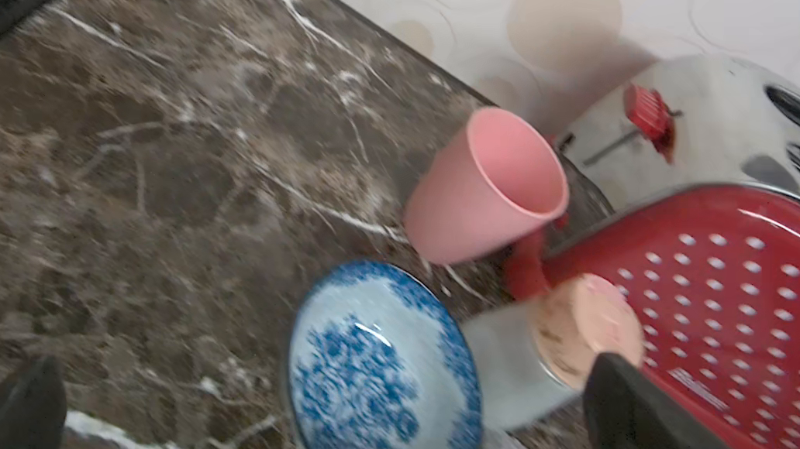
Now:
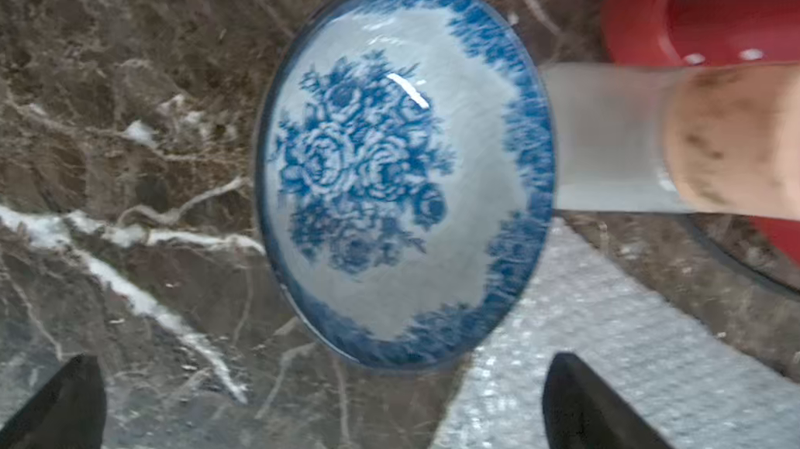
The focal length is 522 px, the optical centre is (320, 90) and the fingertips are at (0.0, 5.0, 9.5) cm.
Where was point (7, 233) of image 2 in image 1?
out of view
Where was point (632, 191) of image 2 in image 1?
[540, 391]
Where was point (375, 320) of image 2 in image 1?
out of view
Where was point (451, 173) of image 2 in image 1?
[417, 397]
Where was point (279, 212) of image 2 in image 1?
[302, 427]
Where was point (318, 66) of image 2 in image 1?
[315, 326]
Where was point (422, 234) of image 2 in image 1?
[405, 447]
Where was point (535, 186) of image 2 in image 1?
[467, 389]
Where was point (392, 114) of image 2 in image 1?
[369, 359]
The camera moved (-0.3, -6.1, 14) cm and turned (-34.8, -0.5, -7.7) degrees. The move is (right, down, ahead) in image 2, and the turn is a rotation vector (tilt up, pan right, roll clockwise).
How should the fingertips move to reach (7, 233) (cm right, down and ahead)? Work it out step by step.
Same point in image 1: out of view, so can't triangulate
Estimated depth: about 16.2 cm
Right of the camera: about -9.7 cm
Down from the camera: about 4.2 cm
From the fingertips = (right, down, depth) - fingertips = (-9.7, 4.2, 16.2) - (0.0, 5.0, 9.5) = (-9.7, -0.8, 6.7) cm
Between the fingers? no
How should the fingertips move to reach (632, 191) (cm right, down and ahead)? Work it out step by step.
Same point in image 1: (540, 391)
Lens distortion: small
Without the rotation = (540, 391) rotated by (34.8, 0.5, 7.7) degrees = (497, 70)
Parallax in x = 497 - 632 = -135 px
Pixels from centre = 497 - 320 = 177 px
Depth = (focal length * move right - pixels from centre * move ahead) / parallax = (522 * (-0.3) - 177 * 14) / (-135) = (-156.6 - 2478) / (-135) = -2634.6 / (-135) = 19.5 cm
Right of the camera: about 11.6 cm
Down from the camera: about 3.6 cm
From the fingertips = (right, down, depth) - fingertips = (11.6, 3.6, 19.5) - (0.0, 5.0, 9.5) = (11.6, -1.4, 10.0) cm
Between the fingers? no
